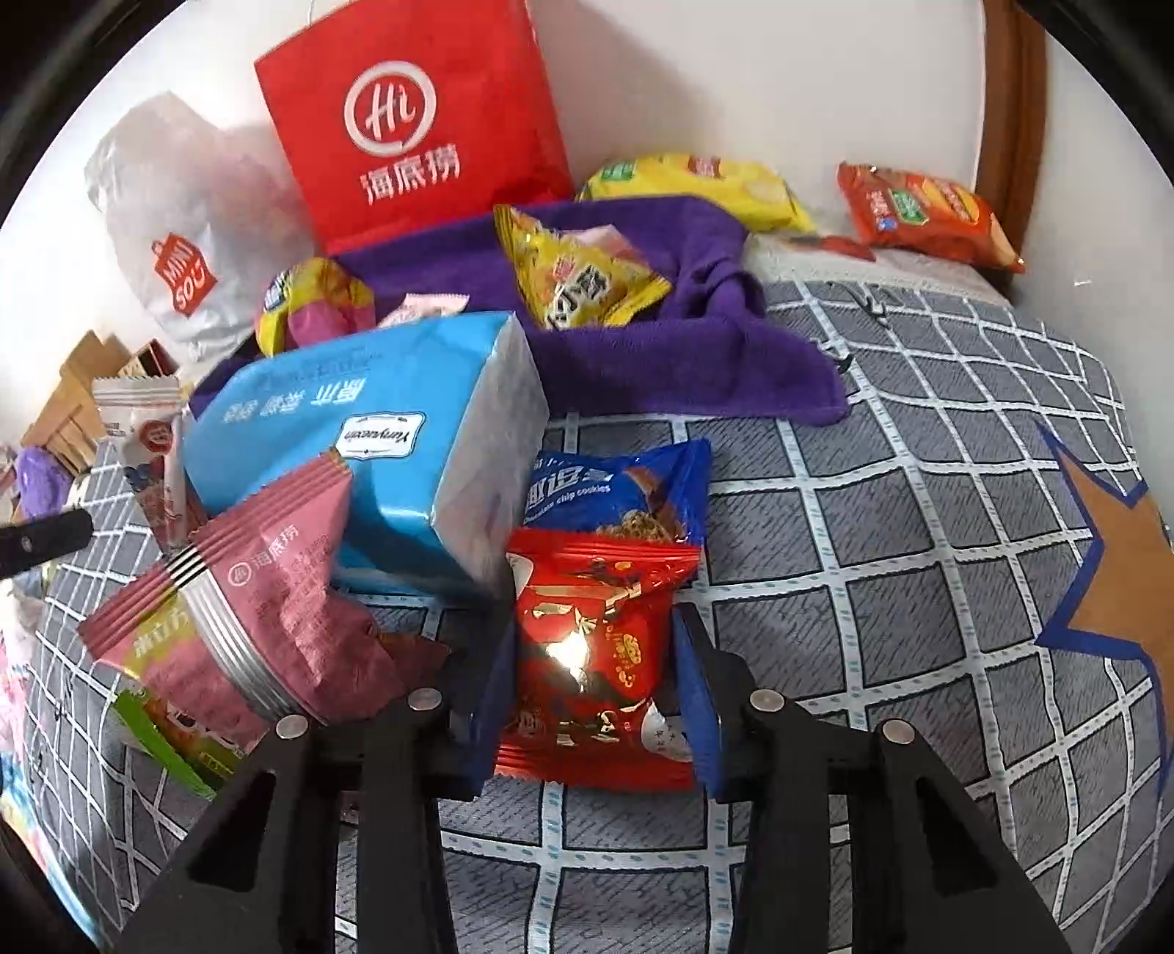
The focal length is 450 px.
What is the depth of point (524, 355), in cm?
15.0
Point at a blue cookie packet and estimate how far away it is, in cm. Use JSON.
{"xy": [624, 487], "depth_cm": 13.8}
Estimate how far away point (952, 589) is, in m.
0.111
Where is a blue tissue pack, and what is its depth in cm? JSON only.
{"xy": [382, 439], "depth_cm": 10.7}
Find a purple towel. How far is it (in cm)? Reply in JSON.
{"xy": [660, 366], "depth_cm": 16.0}
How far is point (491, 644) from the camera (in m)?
0.093
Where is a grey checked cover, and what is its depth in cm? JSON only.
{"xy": [916, 529], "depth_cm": 12.7}
